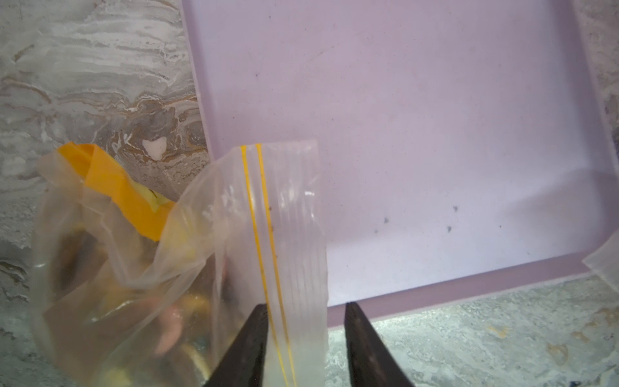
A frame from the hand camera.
The side of the image the yellow zip strip at (271, 324) must move toward to reach the lilac tray at (443, 97) is the right.
toward the lilac tray at (443, 97), the camera-relative depth direction for the yellow zip strip at (271, 324): farther
The vertical direction in the picture that takes the lilac tray at (443, 97) to the yellow zip strip at (271, 324) is down.
